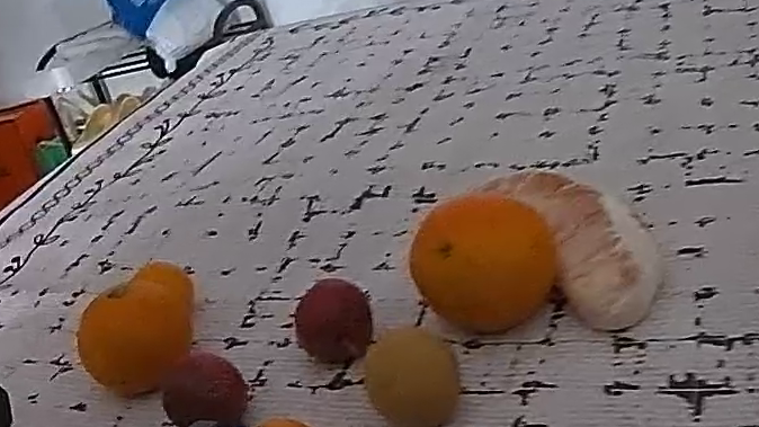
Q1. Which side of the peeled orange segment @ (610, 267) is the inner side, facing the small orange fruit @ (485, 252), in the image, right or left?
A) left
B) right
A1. A)

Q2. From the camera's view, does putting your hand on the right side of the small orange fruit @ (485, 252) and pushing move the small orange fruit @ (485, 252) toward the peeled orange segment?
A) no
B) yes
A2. A)

